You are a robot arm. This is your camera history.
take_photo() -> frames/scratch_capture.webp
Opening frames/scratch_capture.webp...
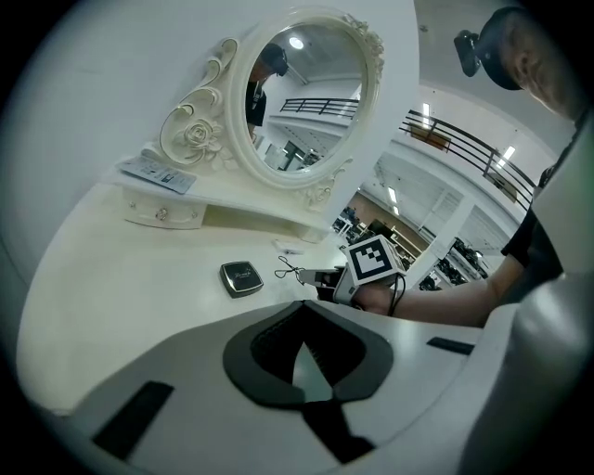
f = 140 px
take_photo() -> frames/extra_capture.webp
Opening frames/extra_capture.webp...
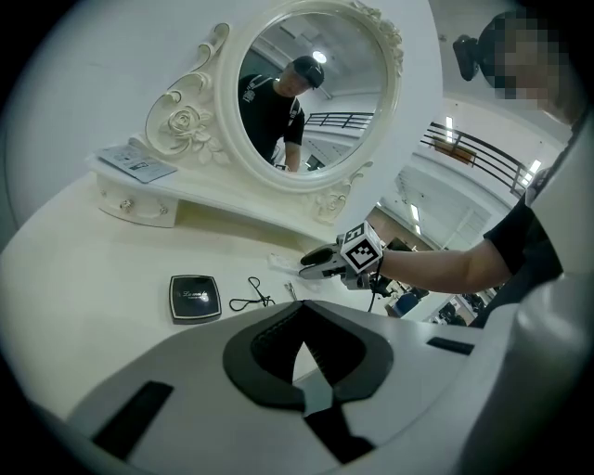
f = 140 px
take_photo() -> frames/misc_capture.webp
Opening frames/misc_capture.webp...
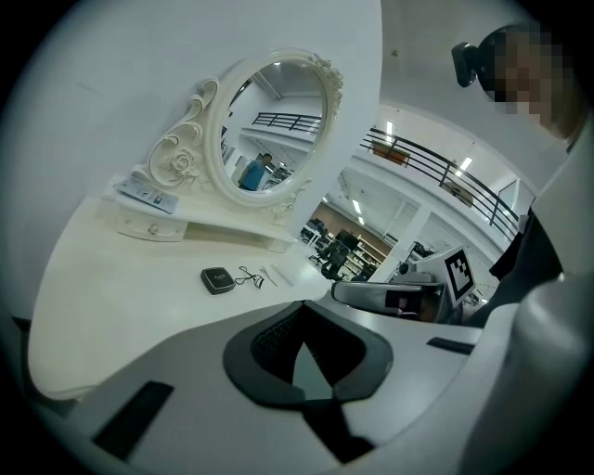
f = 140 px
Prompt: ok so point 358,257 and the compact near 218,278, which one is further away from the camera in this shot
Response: point 358,257

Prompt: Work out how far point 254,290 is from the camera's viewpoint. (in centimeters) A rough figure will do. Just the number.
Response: 36

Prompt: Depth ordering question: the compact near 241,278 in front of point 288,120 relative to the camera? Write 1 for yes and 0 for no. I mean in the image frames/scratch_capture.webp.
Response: 1

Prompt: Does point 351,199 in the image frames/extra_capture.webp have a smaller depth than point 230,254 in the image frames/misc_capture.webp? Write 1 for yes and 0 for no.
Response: 0

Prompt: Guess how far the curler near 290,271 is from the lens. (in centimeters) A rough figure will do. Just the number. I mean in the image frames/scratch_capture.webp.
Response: 36

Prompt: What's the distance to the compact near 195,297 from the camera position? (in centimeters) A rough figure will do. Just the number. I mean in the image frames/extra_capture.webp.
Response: 15

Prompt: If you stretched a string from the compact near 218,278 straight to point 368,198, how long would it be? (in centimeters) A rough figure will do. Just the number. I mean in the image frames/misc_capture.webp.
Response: 447

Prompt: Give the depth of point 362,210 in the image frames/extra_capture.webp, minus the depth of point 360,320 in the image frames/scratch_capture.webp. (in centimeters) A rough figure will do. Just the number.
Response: 60

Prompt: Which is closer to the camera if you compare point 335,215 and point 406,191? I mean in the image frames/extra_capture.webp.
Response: point 335,215

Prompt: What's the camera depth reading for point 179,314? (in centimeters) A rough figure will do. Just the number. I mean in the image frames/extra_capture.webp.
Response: 12

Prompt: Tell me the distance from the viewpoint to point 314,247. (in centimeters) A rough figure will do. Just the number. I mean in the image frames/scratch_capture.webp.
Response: 60

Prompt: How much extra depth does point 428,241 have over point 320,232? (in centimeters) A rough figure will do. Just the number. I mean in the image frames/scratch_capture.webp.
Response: 295

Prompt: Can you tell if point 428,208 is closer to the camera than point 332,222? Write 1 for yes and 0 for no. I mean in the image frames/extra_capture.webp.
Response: 0

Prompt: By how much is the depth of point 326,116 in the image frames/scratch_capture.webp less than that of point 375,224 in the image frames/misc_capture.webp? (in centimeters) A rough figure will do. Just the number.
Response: 110

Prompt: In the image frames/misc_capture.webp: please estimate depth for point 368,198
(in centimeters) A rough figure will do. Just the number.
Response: 393

